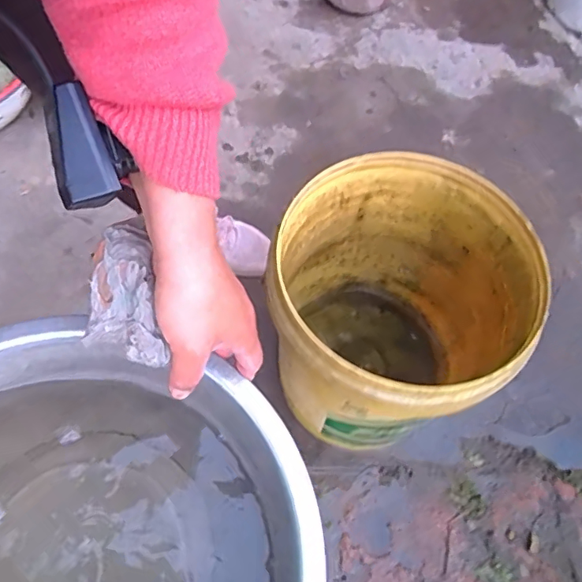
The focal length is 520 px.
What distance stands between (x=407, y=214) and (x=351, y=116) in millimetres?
566

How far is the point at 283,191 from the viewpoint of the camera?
109.2 centimetres

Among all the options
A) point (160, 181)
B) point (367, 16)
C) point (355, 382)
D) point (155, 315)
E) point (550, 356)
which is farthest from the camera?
point (367, 16)

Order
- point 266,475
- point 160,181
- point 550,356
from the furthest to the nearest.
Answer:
point 550,356 > point 266,475 > point 160,181

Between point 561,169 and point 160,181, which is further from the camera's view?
point 561,169

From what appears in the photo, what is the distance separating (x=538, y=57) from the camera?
1370 mm

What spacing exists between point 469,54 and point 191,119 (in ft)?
4.126

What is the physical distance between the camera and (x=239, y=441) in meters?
0.447

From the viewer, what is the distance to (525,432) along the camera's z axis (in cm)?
88.9

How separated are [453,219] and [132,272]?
0.491m

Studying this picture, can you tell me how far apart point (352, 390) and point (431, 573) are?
1.408 feet

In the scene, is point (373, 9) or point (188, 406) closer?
point (188, 406)

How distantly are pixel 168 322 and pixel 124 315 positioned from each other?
0.125 feet

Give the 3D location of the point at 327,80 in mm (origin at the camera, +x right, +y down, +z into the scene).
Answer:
(90, -514, 1264)

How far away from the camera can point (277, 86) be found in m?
1.262

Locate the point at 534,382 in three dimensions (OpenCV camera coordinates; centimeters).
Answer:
(43.3, 16.3, 91.9)

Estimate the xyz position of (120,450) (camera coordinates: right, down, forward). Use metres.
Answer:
(-0.155, 0.145, 0.469)

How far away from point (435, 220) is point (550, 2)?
1.174 m

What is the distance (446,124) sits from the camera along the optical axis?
122.5 cm

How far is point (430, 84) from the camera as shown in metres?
1.280

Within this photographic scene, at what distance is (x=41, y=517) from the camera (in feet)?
1.332

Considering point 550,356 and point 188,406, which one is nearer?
point 188,406

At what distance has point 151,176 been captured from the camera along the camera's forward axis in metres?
0.304
